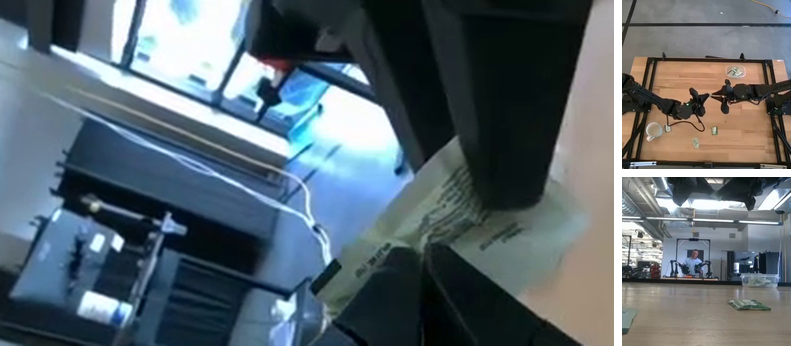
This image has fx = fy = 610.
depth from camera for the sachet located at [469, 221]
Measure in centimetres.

11

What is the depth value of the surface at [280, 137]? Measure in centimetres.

455

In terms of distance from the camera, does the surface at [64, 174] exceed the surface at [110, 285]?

yes

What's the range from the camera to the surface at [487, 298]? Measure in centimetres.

8

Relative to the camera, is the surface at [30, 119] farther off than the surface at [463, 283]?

yes

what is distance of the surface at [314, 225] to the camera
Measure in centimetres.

381

